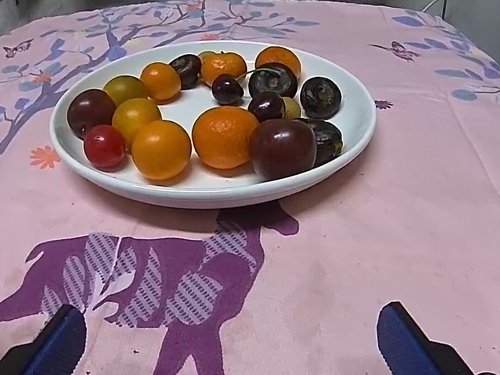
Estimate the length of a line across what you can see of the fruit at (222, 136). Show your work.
Physical span: about 4.3 cm
Opposite edges: (214, 170), (231, 106)
Span in the image = sqrt((231 - 214)^2 + (170 - 106)^2) = 66 px
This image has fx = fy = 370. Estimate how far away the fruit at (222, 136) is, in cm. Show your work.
Distance = focal length * physical span / span in the image = 370 * 4.3 / 66 = 24.1 cm
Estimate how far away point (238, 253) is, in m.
0.20
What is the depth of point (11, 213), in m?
0.23
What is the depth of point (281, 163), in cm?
20.1
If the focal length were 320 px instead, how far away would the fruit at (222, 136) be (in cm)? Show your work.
Distance = focal length * physical span / span in the image = 320 * 4.3 / 66 = 20.8 cm
